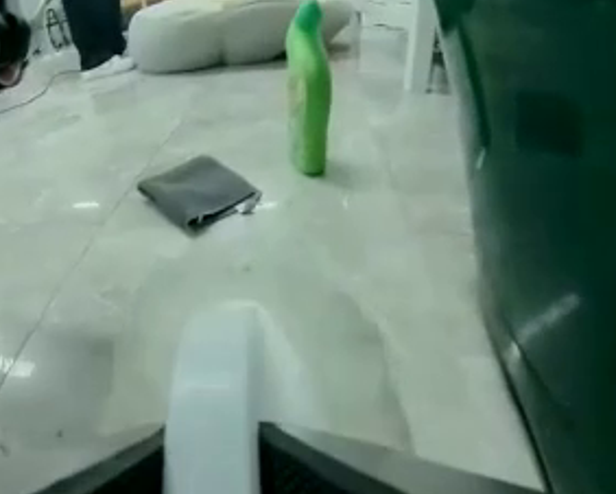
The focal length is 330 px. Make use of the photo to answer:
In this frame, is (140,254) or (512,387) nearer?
(512,387)

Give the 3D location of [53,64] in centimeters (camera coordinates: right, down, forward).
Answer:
(-164.2, -126.6, 161.6)

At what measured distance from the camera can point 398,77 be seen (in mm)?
958

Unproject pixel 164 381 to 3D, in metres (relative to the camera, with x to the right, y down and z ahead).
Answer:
(-0.111, 0.109, 0.235)

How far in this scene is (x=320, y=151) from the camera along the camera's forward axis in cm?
46.9

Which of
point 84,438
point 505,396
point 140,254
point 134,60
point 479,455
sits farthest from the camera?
point 134,60

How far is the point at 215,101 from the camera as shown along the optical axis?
0.75m

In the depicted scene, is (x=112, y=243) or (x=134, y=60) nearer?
(x=112, y=243)

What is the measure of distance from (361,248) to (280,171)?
0.633ft

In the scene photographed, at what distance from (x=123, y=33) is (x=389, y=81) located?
120.9 centimetres

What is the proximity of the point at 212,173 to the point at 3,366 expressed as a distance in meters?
0.34

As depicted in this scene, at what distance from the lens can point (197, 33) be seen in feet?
2.90

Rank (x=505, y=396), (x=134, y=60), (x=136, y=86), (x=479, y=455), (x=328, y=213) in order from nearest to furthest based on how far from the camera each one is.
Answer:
(x=479, y=455), (x=505, y=396), (x=328, y=213), (x=136, y=86), (x=134, y=60)

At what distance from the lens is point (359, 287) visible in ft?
1.08

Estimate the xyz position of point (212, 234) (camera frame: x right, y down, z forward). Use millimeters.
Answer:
(-110, -14, 372)

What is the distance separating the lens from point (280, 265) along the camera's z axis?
1.124ft

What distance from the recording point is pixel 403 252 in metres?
0.37

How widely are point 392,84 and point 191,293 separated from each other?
865 mm

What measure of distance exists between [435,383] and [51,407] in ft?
1.03

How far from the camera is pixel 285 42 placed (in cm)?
100.2

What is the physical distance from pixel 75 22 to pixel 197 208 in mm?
1354

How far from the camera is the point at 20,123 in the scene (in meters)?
0.73

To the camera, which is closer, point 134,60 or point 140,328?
point 140,328
